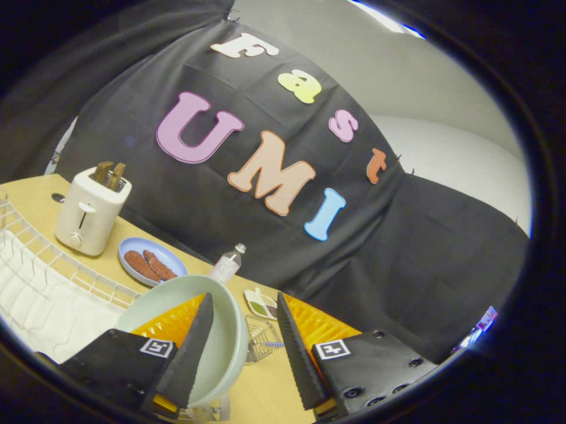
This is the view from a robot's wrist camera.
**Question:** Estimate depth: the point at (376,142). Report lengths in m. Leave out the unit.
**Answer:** 1.237

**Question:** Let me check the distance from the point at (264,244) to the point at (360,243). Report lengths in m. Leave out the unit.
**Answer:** 0.734

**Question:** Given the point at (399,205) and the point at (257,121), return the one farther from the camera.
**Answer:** point at (399,205)

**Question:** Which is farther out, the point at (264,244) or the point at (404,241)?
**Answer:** point at (404,241)

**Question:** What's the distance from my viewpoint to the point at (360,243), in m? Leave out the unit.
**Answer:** 1.257

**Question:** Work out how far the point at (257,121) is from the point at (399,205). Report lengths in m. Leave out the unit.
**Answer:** 1.268

